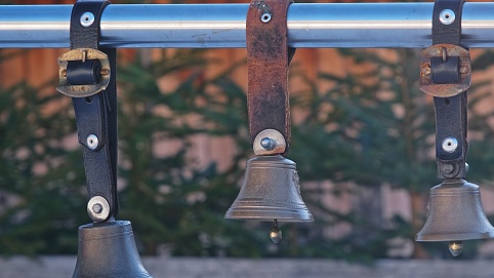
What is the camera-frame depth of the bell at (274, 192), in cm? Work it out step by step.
Edges: (224, 216), (312, 216)
True size across the line of sight ≈ 8.1 cm
Size in pixels = 312 - 224 = 88 px
Focal length ≈ 1580 px
Distance from the camera = focal length * true size / size in pixels = 1580 * 8.1 / 88 = 145.4 cm
